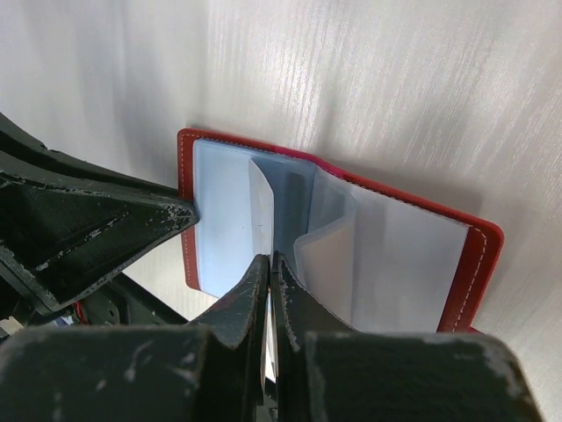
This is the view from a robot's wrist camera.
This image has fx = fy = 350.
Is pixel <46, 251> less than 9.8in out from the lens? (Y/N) Y
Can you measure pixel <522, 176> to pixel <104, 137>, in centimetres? I'd say 24cm.
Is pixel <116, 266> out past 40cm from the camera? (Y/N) N
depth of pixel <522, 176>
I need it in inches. Roughly 4in from the viewpoint.
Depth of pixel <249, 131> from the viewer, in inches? Estimated at 7in.
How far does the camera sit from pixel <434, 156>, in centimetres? About 13cm from the camera.
